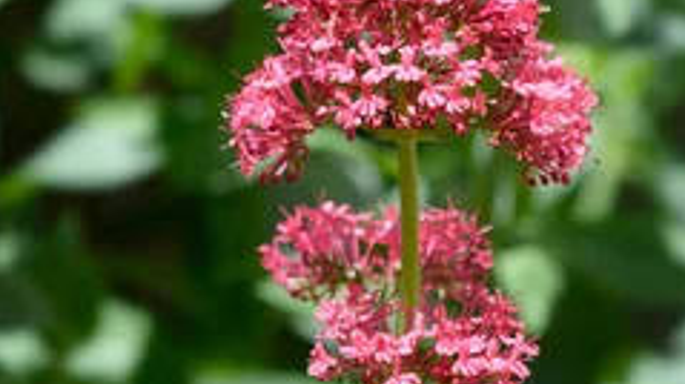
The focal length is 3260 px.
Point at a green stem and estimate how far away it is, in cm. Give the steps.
Pixel: (411, 224)
Edge pixels: (408, 136), (411, 322)
Size in pixels = √((411 − 408)² + (322 − 136)²) = 186 px
Physical size ≈ 2.9 cm
Distance from the camera = focal length × physical size ÷ size in pixels = 3260 × 2.9 ÷ 186 = 50.8 cm
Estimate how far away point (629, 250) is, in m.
0.820
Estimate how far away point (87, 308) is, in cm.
85.1
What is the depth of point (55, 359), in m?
0.836
